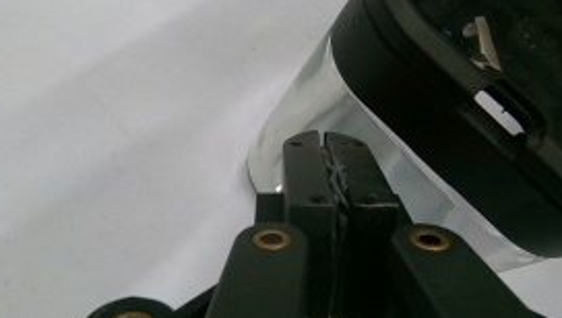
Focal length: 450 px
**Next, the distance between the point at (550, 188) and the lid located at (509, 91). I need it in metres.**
0.019 m

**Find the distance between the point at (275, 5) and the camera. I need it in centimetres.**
19.4 cm

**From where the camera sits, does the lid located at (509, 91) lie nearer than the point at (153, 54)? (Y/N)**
Y

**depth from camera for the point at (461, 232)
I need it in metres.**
0.095 m

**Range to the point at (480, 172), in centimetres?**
8.5 cm

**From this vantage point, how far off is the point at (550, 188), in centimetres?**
7.9 cm

